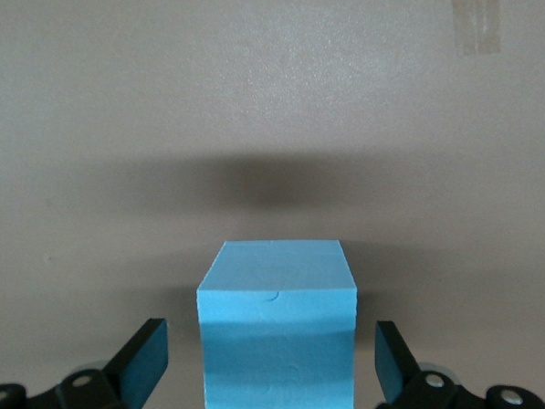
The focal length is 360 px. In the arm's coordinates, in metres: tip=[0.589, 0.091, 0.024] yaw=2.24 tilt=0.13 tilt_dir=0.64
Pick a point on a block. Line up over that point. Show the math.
Block: at (277, 331)
Where the gripper would land: (272, 327)
Error right in the picture ≈ 0.003 m
Error up in the picture ≈ 0.014 m
Picture right, in the arm's axes = (cos(yaw), sin(yaw)) = (cos(2.24), sin(2.24)) = (-0.620, 0.784)
Picture up, in the arm's axes = (-sin(yaw), cos(yaw)) = (-0.784, -0.620)
Move = error right × picture right + error up × picture up = 0.003 × (-0.620, 0.784) + 0.014 × (-0.784, -0.620) = (-0.013, -0.006) m
Goal = tip + move = (0.589, 0.091) + (-0.013, -0.006) = (0.576, 0.085) m
Distance to move = √((-0.013)² + (-0.006)²) = 0.014 m
Already lined up (within 0.02 m)? 0.014 < 0.02, so yes
